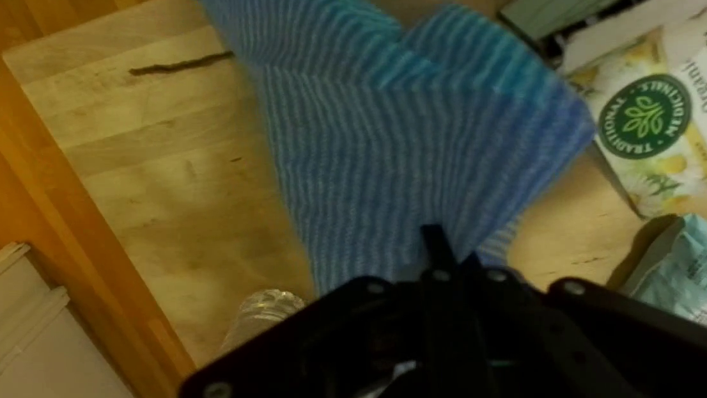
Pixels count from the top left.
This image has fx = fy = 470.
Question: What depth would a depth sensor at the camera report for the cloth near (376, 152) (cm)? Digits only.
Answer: 16.8

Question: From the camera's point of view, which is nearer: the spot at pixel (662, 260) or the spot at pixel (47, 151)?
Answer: spot at pixel (662, 260)

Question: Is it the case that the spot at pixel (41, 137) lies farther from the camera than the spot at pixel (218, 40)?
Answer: yep

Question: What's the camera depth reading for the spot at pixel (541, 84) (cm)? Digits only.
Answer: 14.6

